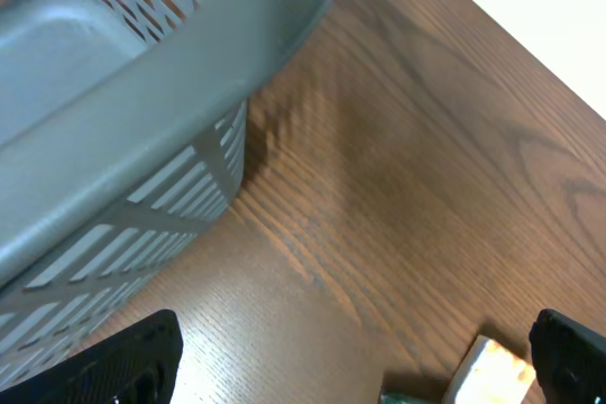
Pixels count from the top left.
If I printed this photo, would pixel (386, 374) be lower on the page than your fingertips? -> Yes.
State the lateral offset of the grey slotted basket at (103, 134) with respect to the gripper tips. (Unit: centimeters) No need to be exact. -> Left 5 centimetres.
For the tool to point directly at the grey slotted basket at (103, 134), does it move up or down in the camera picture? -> Up.
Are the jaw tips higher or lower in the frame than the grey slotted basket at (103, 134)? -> Lower.
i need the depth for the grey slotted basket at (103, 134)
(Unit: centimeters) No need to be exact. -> 8 centimetres.
